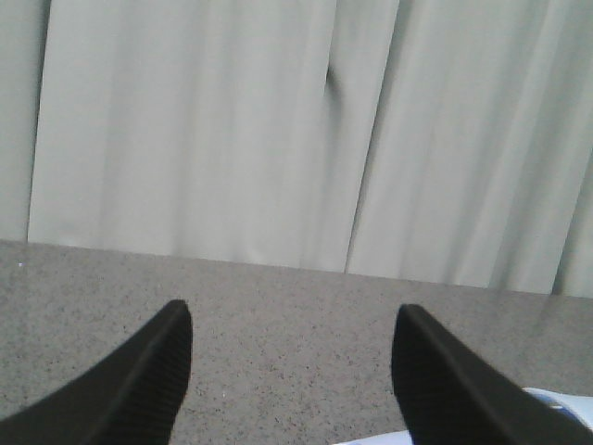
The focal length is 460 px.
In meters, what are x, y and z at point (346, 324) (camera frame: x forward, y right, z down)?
(0.548, 0.060, 0.145)

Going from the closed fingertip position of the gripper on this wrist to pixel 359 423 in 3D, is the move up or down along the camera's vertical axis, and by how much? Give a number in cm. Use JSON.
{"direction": "down", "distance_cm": 15.6}

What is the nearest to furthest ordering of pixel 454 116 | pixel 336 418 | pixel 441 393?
pixel 441 393 → pixel 336 418 → pixel 454 116

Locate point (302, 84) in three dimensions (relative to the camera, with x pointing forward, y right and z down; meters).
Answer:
(0.589, 0.007, -0.153)

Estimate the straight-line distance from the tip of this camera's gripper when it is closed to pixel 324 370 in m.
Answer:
0.367

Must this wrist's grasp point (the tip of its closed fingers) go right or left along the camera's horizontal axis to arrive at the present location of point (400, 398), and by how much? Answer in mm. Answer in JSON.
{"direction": "right", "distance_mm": 25}

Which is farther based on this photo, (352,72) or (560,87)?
(560,87)

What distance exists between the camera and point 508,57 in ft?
2.166

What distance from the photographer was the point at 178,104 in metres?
0.568

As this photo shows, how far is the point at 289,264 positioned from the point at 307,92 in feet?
0.817

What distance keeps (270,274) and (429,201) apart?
27.7 cm

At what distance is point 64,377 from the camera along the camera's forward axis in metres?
0.378

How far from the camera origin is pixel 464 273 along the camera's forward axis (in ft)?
2.442

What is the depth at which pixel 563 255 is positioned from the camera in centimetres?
80.9

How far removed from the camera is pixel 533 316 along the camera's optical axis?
68.8cm

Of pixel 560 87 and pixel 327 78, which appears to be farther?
pixel 560 87

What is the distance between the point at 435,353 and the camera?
89mm

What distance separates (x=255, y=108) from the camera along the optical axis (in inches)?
23.04

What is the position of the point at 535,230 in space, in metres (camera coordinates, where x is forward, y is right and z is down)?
(0.749, 0.387, 0.043)

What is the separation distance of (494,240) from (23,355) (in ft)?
2.163

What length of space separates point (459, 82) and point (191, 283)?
0.467m

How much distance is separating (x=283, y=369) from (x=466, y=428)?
0.391 metres

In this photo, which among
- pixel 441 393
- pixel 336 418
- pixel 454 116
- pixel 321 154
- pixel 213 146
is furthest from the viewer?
pixel 454 116

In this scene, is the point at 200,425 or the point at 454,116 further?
the point at 454,116

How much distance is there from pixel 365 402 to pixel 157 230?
1.139 ft

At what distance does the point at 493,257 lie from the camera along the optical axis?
0.760m

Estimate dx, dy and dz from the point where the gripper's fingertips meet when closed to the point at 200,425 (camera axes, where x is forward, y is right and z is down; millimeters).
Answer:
(244, -75, 140)
